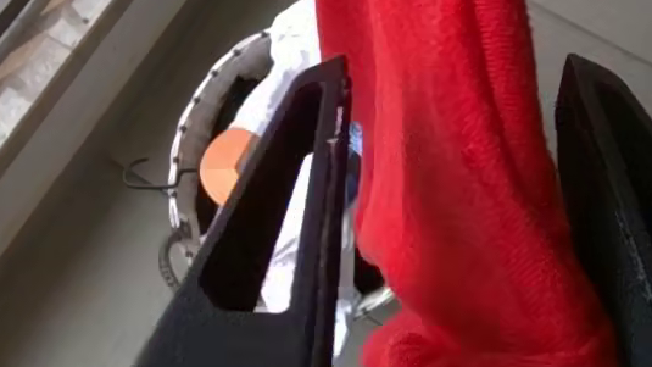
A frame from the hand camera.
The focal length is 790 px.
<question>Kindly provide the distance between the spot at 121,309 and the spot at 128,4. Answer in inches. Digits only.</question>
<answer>17.5</answer>
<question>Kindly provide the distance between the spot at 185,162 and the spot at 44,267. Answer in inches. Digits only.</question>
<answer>16.2</answer>
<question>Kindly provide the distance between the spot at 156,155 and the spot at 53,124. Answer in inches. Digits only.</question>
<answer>7.1</answer>
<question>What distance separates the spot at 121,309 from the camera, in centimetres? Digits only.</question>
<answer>122.0</answer>
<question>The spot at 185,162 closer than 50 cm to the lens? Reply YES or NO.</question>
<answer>NO</answer>
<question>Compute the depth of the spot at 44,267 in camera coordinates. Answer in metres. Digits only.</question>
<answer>1.246</answer>
